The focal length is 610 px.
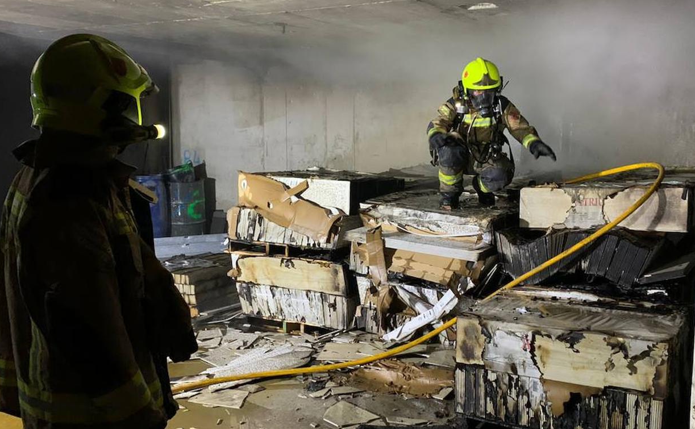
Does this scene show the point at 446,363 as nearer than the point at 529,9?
Yes

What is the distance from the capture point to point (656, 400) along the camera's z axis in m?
2.61

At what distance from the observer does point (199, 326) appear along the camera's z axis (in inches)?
201

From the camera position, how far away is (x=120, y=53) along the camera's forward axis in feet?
5.46

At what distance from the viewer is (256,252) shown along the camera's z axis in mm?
5027

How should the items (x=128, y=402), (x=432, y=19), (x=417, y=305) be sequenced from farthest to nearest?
(x=432, y=19), (x=417, y=305), (x=128, y=402)

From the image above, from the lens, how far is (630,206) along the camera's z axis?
11.7ft

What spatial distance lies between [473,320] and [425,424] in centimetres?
74

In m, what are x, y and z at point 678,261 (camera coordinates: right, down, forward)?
(1.89, 0.27, 3.52)

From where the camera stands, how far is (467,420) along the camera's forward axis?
3115 millimetres

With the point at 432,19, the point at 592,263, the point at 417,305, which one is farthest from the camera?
the point at 432,19

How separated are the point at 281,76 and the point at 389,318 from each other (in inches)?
164

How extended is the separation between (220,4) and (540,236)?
296 cm

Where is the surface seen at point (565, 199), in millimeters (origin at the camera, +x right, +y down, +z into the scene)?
(1329, -94, 3756)

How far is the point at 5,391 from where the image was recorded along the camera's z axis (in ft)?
5.71

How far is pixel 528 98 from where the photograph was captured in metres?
6.12

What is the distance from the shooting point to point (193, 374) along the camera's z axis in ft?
13.3

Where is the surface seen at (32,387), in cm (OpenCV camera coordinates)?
(-79, 43, 154)

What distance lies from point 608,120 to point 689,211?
246 centimetres

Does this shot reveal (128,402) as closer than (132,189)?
Yes

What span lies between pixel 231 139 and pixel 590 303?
5791 mm

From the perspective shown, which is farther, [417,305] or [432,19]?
[432,19]

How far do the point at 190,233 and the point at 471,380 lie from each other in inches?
223
